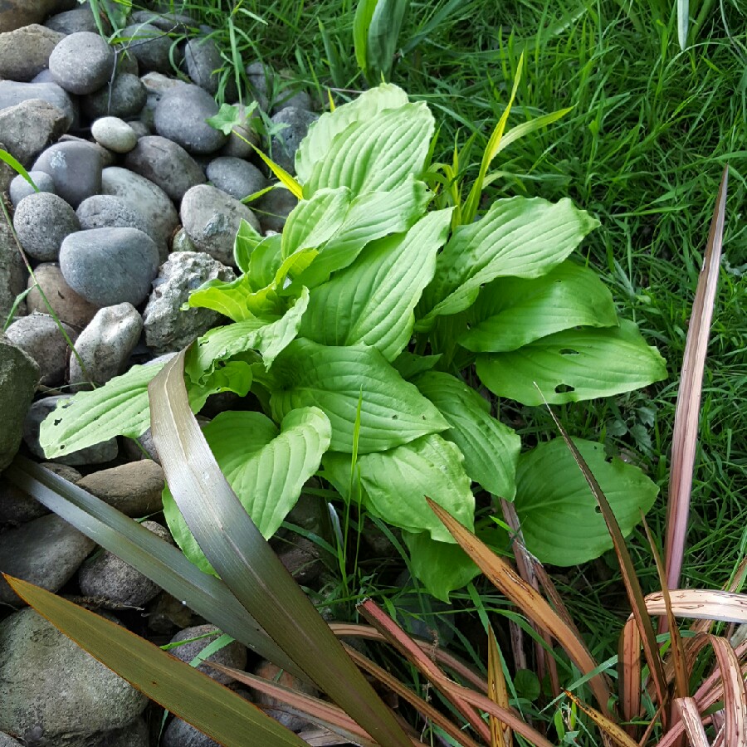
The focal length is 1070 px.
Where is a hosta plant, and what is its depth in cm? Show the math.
Position in the image: (399, 349)
Edge pixels: (65, 403), (663, 368)
Span in pixels = √((663 − 65)² + (403 − 368)²) = 599 px
Actual span ≈ 51.4 cm
Depth = focal length × actual span / span in pixels = 1070 × 51.4 / 599 = 91.8 cm
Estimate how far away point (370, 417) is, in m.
0.862
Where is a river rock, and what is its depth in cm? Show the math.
Position in the image: (175, 295)
Edge pixels: (157, 353), (203, 252)
Span in pixels = √((203 − 157)² + (353 − 252)²) = 111 px
Actual span ≈ 10.5 cm
Depth = focal length × actual span / span in pixels = 1070 × 10.5 / 111 = 101.2 cm
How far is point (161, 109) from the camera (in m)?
1.207
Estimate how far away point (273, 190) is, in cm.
121.2
